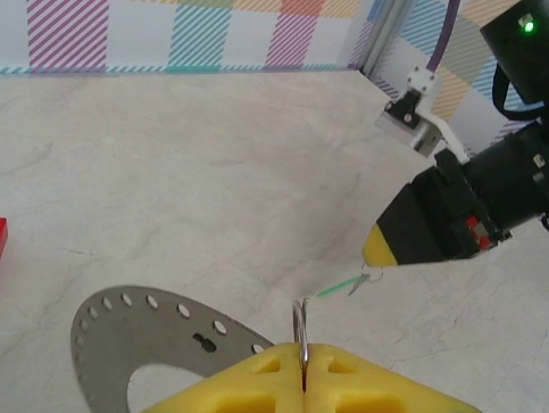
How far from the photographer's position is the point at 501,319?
45.0 centimetres

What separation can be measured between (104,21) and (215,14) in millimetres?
156

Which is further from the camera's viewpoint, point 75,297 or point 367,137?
point 367,137

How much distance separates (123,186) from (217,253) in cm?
11.2

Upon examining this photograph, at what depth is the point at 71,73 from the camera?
1.836ft

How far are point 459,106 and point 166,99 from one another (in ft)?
1.70

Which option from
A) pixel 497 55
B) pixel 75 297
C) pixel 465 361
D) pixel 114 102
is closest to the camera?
pixel 497 55

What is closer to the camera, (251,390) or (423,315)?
(251,390)

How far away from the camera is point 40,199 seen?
38.5 centimetres

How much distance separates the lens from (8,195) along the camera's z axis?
14.93 inches

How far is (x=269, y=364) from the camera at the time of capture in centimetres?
8.3

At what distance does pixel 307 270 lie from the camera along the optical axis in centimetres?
41.8

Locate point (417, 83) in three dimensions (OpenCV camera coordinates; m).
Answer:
(0.101, -0.086, 0.307)

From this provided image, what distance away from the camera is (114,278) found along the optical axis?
0.35 m

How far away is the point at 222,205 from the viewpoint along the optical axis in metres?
0.45

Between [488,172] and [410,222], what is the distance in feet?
0.20

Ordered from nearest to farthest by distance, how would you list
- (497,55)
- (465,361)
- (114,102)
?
(497,55)
(465,361)
(114,102)

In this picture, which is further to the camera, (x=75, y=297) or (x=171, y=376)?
(x=75, y=297)

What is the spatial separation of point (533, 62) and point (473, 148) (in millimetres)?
567

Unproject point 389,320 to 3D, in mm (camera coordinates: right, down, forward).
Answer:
(105, 104, 404)

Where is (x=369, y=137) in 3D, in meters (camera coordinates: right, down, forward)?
(0.142, -0.103, 0.655)

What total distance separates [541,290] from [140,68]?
587 millimetres

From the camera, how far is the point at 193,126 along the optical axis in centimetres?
53.4
